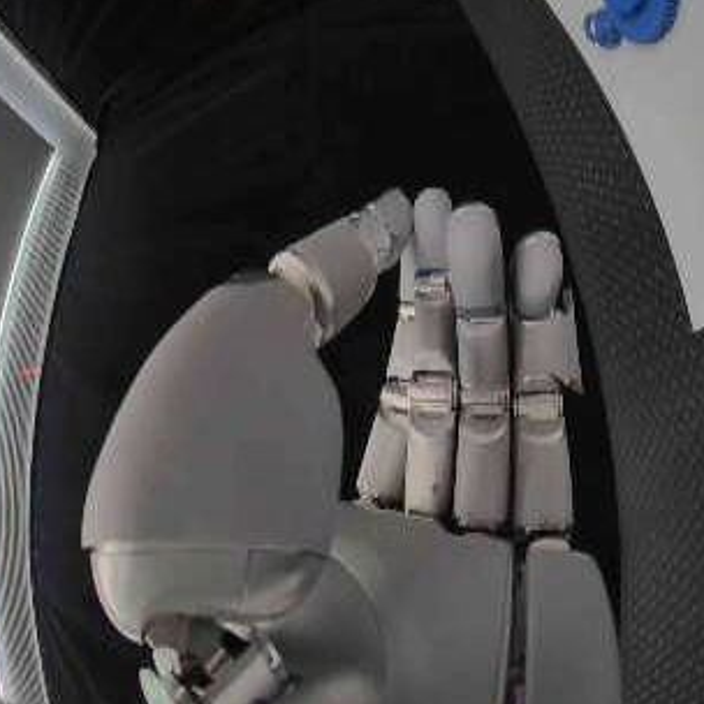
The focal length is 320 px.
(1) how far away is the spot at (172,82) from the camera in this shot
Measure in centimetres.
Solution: 113.1 centimetres
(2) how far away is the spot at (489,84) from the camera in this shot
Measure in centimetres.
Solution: 71.8 centimetres
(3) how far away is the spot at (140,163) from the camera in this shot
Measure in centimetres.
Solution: 105.1 centimetres
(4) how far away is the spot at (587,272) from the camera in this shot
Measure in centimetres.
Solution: 25.3 centimetres
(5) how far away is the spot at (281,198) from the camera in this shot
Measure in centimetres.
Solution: 80.3 centimetres
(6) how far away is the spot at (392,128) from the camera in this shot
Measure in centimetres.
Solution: 76.2 centimetres
